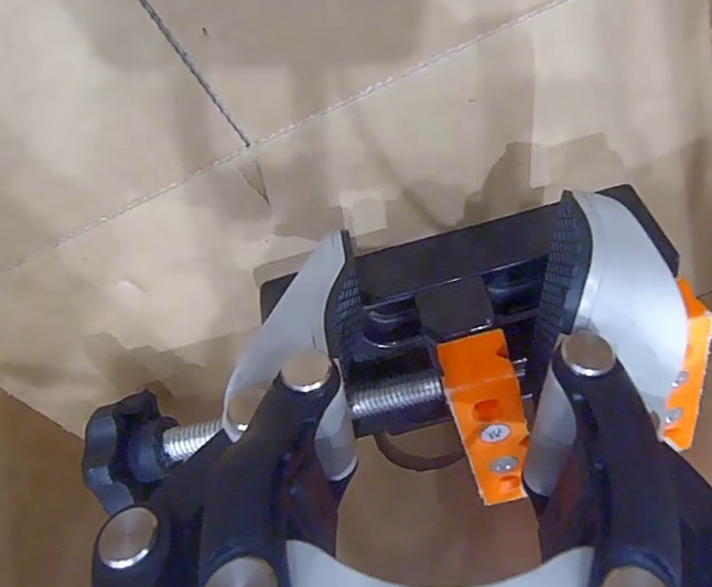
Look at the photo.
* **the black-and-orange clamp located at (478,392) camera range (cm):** 12.3
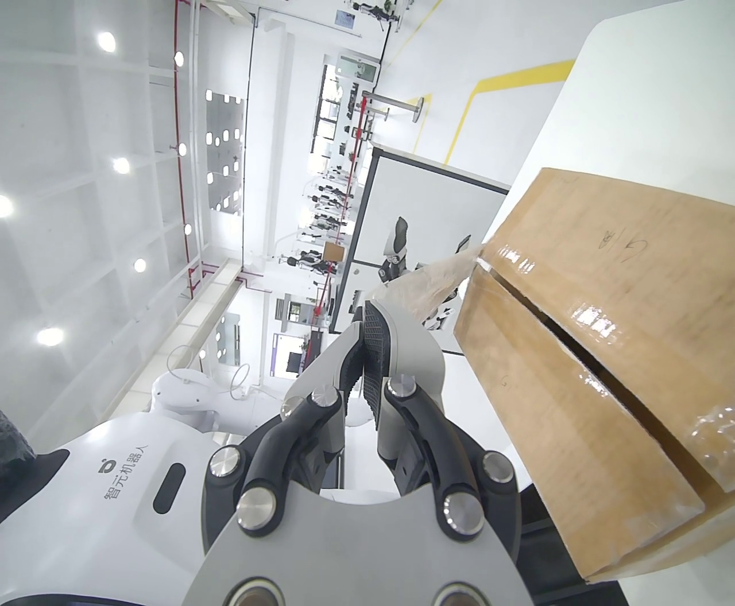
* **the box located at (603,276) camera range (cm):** 21.0
